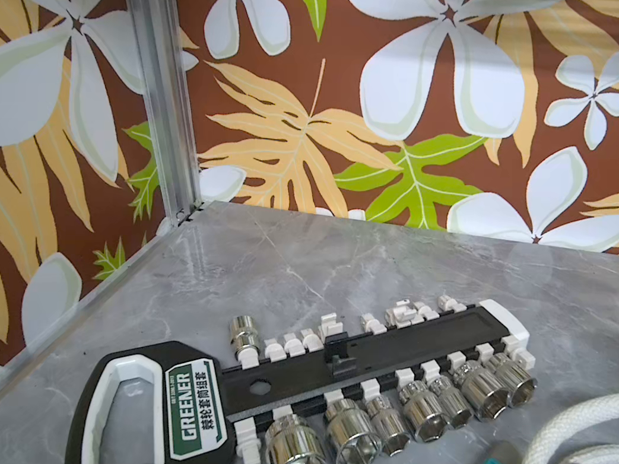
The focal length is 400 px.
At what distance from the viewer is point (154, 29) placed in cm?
47.8

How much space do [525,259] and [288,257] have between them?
0.27 meters

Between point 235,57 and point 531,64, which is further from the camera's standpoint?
point 235,57

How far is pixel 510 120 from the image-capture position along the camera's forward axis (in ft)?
1.45

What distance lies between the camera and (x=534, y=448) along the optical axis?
0.622 feet

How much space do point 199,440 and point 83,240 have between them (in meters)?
0.28

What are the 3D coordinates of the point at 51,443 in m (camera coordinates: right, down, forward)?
(-0.152, 0.120, 0.251)

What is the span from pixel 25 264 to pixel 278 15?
13.30 inches

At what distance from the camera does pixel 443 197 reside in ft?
1.65

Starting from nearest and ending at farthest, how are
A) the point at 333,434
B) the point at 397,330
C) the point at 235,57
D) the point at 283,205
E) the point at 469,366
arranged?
the point at 333,434 < the point at 469,366 < the point at 397,330 < the point at 235,57 < the point at 283,205

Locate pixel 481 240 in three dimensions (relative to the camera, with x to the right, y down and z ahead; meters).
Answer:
(0.209, 0.010, 0.459)

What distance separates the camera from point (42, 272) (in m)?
0.39

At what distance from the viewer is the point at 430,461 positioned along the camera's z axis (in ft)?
0.75

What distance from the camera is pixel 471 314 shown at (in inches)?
12.71

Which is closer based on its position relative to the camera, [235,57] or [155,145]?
[235,57]

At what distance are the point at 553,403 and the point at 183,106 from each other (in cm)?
49.4

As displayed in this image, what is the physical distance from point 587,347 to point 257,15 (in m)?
0.46

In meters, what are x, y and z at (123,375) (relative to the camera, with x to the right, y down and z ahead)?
(-0.125, 0.093, 0.286)

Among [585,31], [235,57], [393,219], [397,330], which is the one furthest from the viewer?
[393,219]

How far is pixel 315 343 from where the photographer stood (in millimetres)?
300

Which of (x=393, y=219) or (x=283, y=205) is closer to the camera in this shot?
(x=393, y=219)

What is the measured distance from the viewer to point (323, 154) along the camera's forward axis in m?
0.52

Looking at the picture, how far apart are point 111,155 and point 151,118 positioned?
0.253ft
